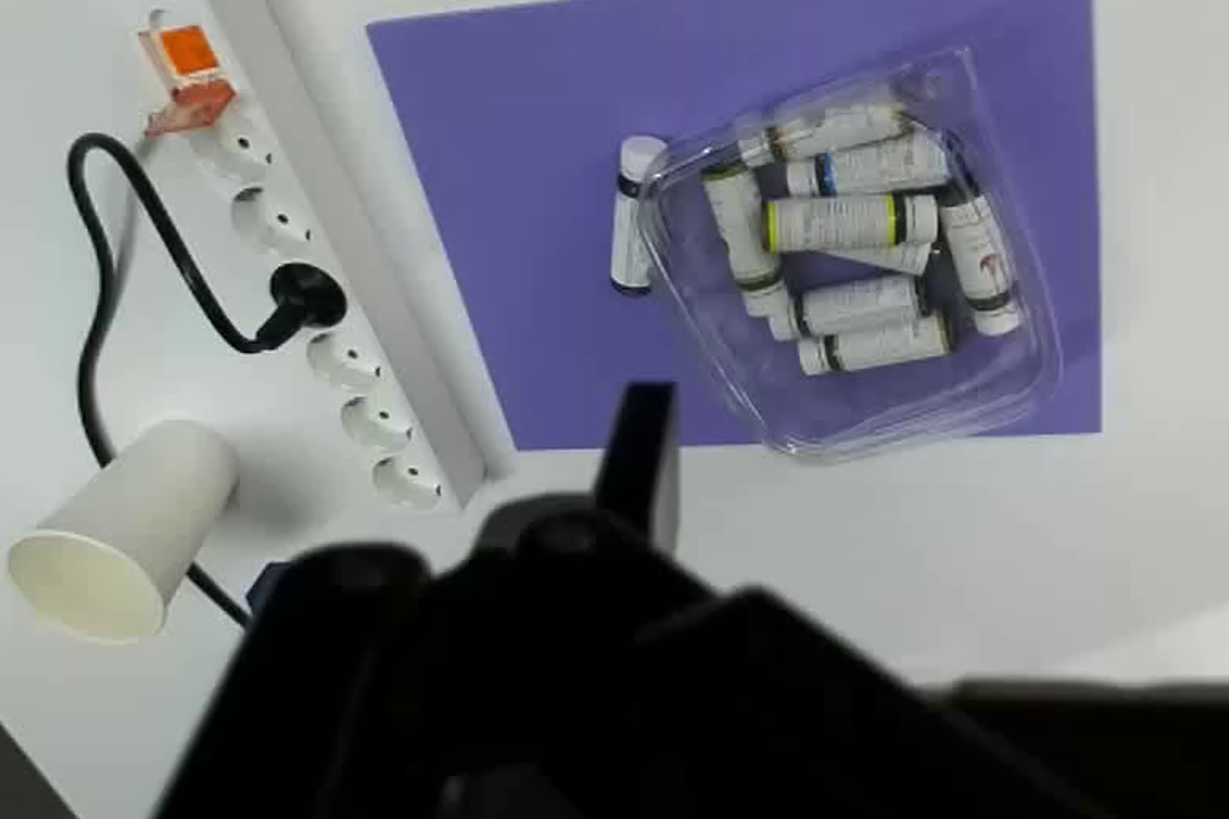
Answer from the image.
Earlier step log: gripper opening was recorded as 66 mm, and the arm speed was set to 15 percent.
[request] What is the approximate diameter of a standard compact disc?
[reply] About 12 centimetres
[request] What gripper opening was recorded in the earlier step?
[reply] 66 mm
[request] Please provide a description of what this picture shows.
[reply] A dark gripper is seen above a white surface with a purple sheet, a transparent container holding several small white cylinders, another such cylinder beside it, a power strip with a black plug, and a white cup lying on its side.
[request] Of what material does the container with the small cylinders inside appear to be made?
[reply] It appears to be made of clear plastic.
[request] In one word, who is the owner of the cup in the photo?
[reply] Unknown
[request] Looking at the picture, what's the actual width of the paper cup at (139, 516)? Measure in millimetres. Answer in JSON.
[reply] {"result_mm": 77}
